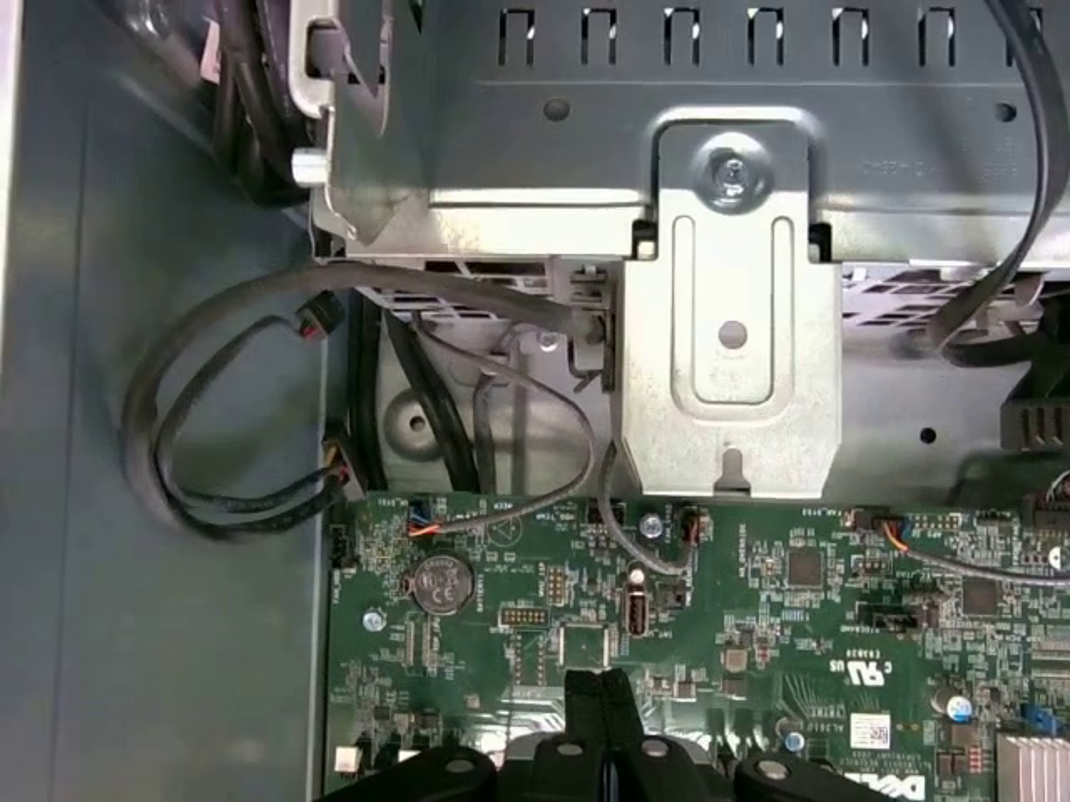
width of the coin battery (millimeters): 20
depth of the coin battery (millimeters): 221
